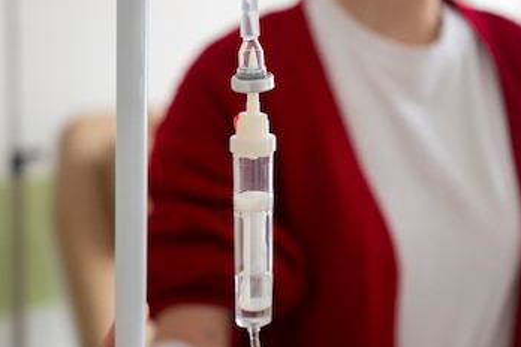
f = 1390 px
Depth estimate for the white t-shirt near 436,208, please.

1.54 meters

